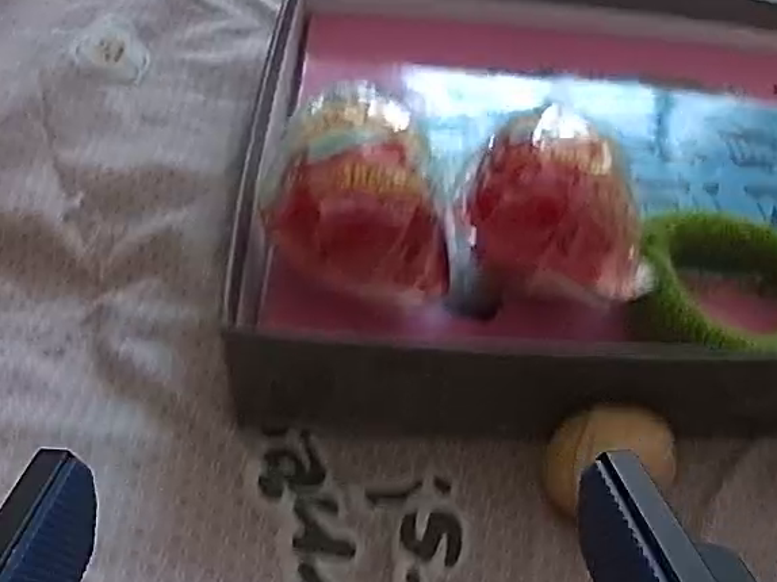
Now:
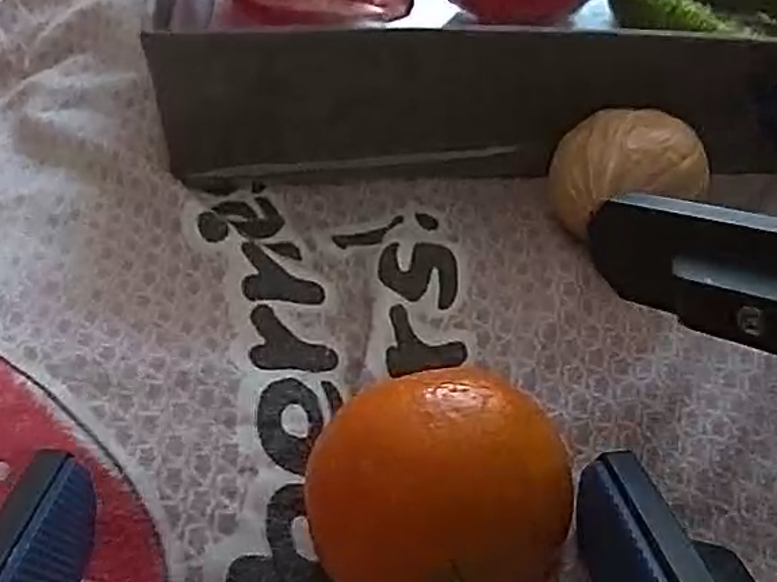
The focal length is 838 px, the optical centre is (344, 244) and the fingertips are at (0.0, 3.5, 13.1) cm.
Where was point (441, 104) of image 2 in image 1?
[463, 390]
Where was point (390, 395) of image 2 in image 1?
out of view
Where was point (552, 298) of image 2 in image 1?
[534, 566]
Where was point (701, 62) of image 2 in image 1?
[684, 371]
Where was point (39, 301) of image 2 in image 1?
[130, 544]
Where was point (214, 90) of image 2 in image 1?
[276, 375]
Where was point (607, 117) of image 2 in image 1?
[598, 417]
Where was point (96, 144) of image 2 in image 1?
[170, 389]
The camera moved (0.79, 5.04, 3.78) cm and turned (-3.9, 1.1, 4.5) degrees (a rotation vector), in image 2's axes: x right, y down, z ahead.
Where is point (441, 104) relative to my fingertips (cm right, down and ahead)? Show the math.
Match in image 1: (463, 390)
Lens distortion: small
With the camera's turn undone = (463, 390) rotated by (3.9, -1.1, -4.5) degrees = (454, 323)
Shift in y = 323 - 104 = 219 px
Pixels from centre = 323 - 244 = 79 px
Depth = (focal length · move down - pixels from centre · move ahead) / shift = (838 · 5.04 - 79 · 3.78) / 219 = (4223.52 - 298.62) / 219 = 3924.9 / 219 = 17.9 cm
Right of the camera = (x - centre x) · depth / focal length = (441 - 344) · 17.9 / 838 = 2.1 cm
Down from the camera = (y - centre y) · depth / focal length = (104 - 244) · 17.9 / 838 = -3.0 cm
Offset = (right, down, depth) - fingertips = (2.1, -3.0, 17.9) - (0.0, 3.5, 13.1) = (2.1, -6.5, 4.8) cm
If I closed now, would that point be between the fingertips? no
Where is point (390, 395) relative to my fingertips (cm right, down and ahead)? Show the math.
Match in image 1: out of view, so can't triangulate
Estimated depth ≈ 11.4 cm
Right of the camera = (x - centre x) · depth / focal length = (390 - 344) · 11.4 / 838 = 0.6 cm
Down from the camera = (y - centre y) · depth / focal length = (395 - 244) · 11.4 / 838 = 2.1 cm
Offset = (right, down, depth) - fingertips = (0.6, 2.1, 11.4) - (0.0, 3.5, 13.1) = (0.6, -1.4, -1.7) cm
If I closed now, would that point be between the fingertips? maybe
